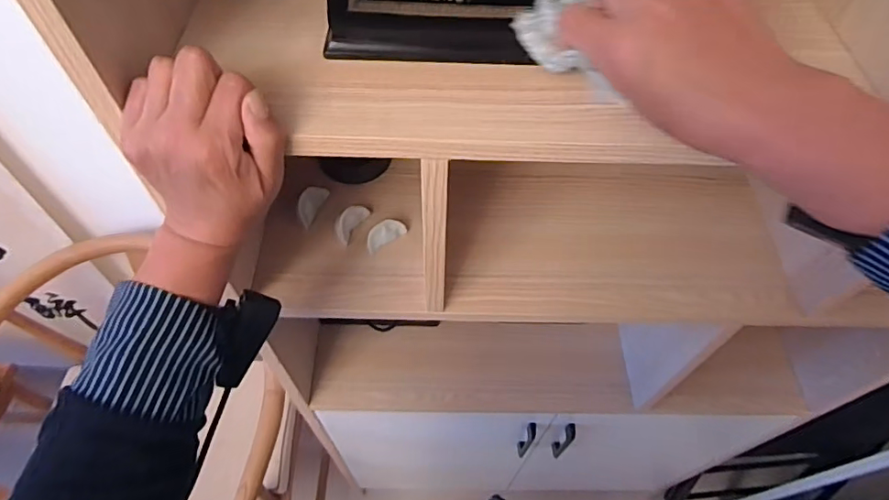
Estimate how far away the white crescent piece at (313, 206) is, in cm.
58.4
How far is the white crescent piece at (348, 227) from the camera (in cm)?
56.7
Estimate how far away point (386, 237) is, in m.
0.555
